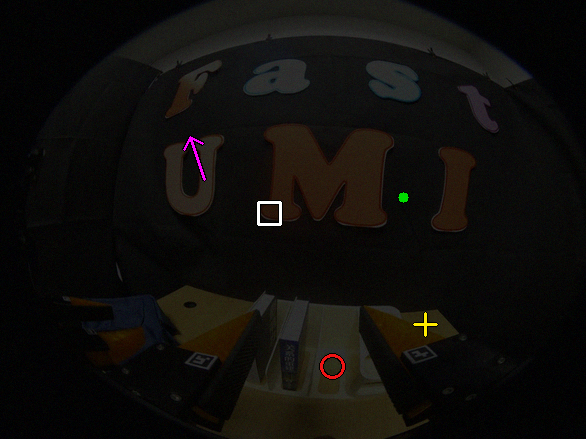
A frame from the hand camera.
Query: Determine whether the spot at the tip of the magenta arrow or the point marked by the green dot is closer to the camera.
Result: the point marked by the green dot
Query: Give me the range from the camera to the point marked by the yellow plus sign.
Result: approximately 477 millimetres
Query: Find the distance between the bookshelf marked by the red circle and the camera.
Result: approximately 352 millimetres
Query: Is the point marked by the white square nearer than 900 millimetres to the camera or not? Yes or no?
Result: yes
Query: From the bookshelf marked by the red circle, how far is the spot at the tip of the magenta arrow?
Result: approximately 899 millimetres
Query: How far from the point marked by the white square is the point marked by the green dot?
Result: approximately 370 millimetres
